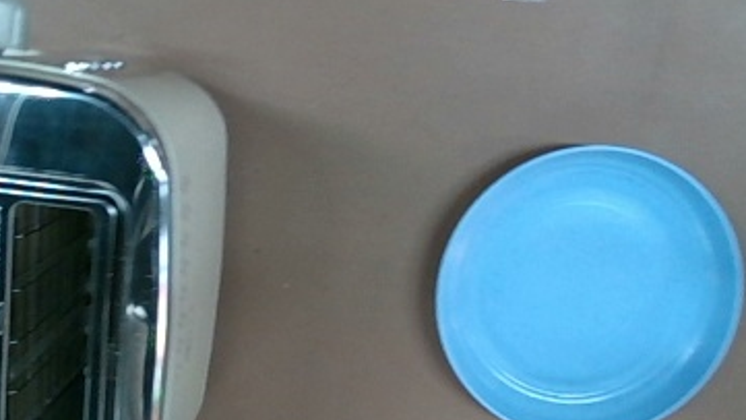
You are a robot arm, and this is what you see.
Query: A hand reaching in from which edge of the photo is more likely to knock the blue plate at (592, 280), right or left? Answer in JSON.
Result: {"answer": "right"}
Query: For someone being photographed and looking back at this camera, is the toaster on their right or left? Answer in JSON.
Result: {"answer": "right"}
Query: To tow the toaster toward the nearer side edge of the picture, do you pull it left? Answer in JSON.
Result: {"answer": "yes"}
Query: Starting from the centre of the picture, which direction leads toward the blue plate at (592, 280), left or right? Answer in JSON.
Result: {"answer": "right"}
